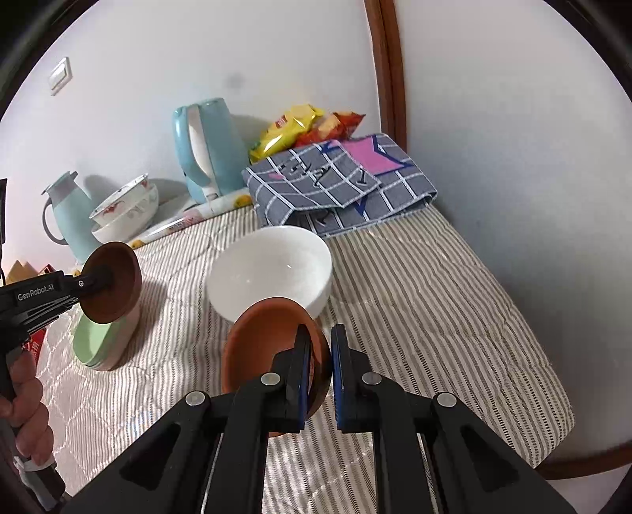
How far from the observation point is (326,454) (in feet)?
0.505

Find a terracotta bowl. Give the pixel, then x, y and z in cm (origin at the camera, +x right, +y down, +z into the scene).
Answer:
(269, 336), at (-2.9, 3.8, 13.2)

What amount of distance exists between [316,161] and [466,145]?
0.909 feet

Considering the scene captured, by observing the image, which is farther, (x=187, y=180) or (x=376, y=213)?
(x=187, y=180)

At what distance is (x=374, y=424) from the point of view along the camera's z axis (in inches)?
2.43

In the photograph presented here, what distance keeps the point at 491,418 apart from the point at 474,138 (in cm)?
41.2

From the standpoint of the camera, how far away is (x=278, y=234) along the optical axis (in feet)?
0.850

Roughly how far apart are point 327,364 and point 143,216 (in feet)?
1.634

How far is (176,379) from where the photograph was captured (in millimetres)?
211

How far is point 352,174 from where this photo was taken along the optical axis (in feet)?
1.154

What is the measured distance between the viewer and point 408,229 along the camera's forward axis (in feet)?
1.037

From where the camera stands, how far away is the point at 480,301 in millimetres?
224

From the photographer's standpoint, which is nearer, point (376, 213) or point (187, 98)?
point (376, 213)

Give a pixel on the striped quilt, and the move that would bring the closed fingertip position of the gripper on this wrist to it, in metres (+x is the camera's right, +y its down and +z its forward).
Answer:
(415, 301), offset (0.099, -0.003, 0.113)

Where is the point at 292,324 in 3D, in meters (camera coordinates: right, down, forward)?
(-0.014, 0.028, 0.123)

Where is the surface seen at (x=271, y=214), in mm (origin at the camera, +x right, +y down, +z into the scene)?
(-62, -69, 298)

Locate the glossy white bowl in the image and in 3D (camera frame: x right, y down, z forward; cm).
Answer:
(273, 265), at (-5.2, -0.4, 26.3)

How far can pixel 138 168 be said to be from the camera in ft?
1.484

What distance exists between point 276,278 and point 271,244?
0.122ft
